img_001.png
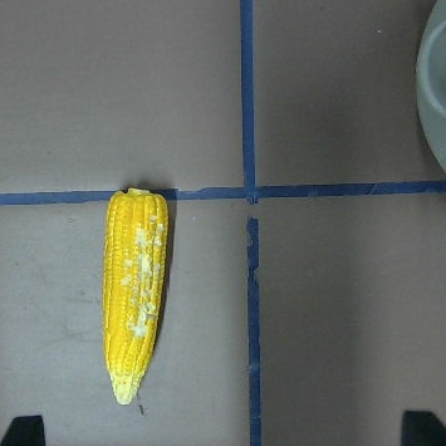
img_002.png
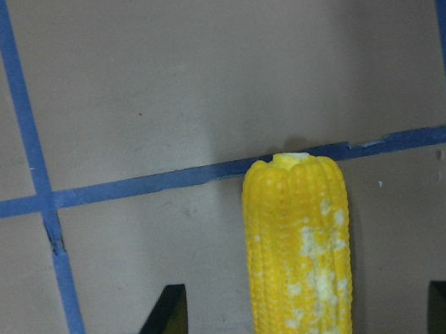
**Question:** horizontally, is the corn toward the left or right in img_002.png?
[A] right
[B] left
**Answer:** A

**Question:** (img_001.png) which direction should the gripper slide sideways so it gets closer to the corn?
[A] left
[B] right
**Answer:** A

